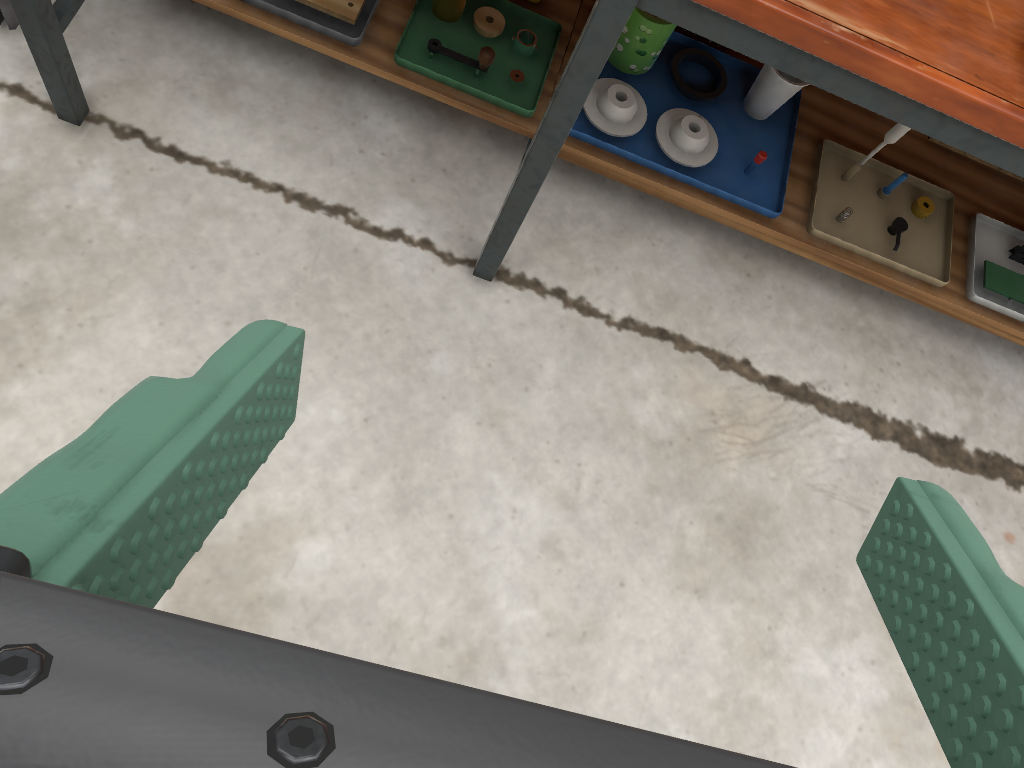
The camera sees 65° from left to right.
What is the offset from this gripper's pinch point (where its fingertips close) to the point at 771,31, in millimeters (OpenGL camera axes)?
(273, 402, -738)

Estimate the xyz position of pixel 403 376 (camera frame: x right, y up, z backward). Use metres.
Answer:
(-0.195, 0.013, -1.447)

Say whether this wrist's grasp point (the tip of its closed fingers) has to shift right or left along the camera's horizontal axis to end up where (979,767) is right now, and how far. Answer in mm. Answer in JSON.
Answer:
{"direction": "right", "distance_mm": 48}

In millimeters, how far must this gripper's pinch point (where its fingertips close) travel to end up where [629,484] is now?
1365

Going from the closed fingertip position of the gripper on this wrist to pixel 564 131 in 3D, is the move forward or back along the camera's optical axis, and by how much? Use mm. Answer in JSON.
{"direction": "forward", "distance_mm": 972}

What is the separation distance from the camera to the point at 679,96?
1.532 meters

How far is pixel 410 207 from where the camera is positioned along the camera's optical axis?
1.565 meters

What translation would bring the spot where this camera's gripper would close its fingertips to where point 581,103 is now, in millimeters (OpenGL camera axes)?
(78, 384, -915)

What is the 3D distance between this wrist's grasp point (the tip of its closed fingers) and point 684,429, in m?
1.444

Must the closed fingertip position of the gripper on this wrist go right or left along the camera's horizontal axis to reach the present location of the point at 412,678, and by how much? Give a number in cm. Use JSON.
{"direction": "left", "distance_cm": 2.2}

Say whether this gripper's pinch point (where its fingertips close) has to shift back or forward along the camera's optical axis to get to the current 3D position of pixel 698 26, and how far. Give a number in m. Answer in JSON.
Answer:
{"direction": "forward", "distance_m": 0.766}

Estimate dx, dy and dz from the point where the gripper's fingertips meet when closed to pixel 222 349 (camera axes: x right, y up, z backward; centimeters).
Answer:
(-6.2, 1.7, 1.9)

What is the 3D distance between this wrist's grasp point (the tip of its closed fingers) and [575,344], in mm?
1414

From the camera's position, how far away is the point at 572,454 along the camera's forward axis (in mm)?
1481

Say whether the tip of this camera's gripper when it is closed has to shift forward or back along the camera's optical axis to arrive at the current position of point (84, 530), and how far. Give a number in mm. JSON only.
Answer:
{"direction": "back", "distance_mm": 63}

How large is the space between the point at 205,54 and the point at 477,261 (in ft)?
2.190

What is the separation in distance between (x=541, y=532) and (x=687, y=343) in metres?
0.503

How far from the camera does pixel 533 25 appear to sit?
4.913 feet

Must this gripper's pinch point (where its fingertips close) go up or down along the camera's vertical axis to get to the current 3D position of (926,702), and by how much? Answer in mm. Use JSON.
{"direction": "down", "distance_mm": 36}

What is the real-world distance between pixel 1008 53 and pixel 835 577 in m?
0.963
